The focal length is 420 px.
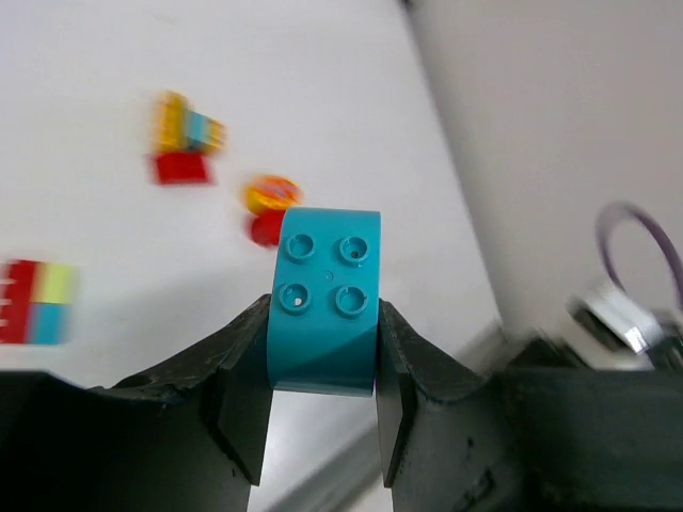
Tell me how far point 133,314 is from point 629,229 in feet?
2.443

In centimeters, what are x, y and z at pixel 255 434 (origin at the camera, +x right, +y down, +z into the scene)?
(-2.3, 4.7, 11.2)

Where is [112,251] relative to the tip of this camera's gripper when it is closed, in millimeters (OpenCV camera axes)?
(-208, -25, 240)

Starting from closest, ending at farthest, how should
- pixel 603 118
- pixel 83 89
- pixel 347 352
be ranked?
1. pixel 347 352
2. pixel 83 89
3. pixel 603 118

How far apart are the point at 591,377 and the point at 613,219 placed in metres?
0.805

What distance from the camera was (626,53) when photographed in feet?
2.089

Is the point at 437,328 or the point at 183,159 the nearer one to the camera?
the point at 183,159

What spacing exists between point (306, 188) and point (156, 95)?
210mm

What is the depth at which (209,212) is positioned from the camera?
18.27 inches

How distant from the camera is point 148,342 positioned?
0.395 m

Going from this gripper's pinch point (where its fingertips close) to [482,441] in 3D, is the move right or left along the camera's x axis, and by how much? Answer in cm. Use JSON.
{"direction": "right", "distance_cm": 2.1}

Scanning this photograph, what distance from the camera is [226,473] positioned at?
85 millimetres

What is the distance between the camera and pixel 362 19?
73.6 centimetres

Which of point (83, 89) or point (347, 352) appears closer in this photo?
point (347, 352)

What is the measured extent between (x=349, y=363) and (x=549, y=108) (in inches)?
30.38

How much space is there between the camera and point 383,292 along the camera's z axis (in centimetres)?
63.0

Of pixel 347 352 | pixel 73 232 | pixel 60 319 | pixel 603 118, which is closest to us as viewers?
pixel 347 352

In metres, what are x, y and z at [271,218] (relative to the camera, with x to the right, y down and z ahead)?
(-0.080, -0.047, 0.478)

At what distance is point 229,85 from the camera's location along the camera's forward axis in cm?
51.7

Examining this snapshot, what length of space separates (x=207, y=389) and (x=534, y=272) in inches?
33.51

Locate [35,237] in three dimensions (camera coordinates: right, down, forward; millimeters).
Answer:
(-259, -19, 351)

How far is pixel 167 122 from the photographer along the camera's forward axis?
1.399 ft

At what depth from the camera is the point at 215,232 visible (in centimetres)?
46.4

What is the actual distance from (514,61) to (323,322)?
2.633ft

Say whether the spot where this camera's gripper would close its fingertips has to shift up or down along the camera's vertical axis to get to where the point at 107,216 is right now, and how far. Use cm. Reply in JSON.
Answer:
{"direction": "up", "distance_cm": 5.8}

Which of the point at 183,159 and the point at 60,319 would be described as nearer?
the point at 60,319

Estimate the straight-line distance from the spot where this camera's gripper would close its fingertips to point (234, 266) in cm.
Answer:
34.1
